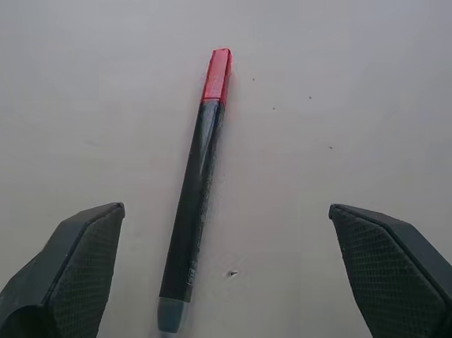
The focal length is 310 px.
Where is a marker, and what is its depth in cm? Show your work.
Position in the image: (193, 201)
Edges: (180, 194), (207, 199)
Apparent size = sqrt((207 - 180)^2 + (199 - 194)^2) = 27 px
Actual size: about 1.0 cm
Distance = focal length * actual size / apparent size = 310 * 1.0 / 27 = 11.5 cm
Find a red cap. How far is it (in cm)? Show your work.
Position in the image: (218, 75)
Edges: (206, 73), (228, 76)
Apparent size = sqrt((228 - 206)^2 + (76 - 73)^2) = 22 px
Actual size: about 1.0 cm
Distance = focal length * actual size / apparent size = 310 * 1.0 / 22 = 14.1 cm
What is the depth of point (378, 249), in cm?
7.4
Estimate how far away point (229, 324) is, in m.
0.106
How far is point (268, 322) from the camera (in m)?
0.105
